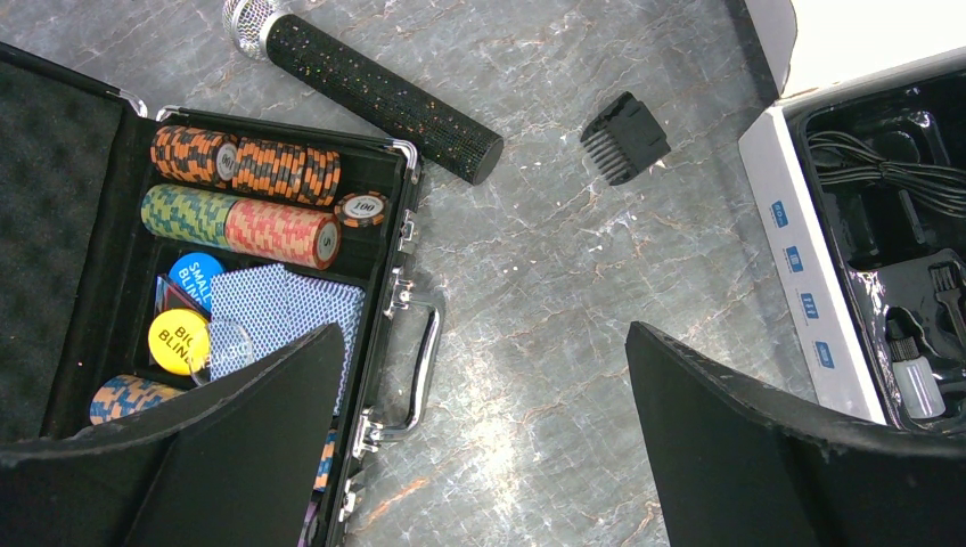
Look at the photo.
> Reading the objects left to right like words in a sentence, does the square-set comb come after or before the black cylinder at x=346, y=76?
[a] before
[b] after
[b]
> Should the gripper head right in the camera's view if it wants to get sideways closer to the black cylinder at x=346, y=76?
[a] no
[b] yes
[a]
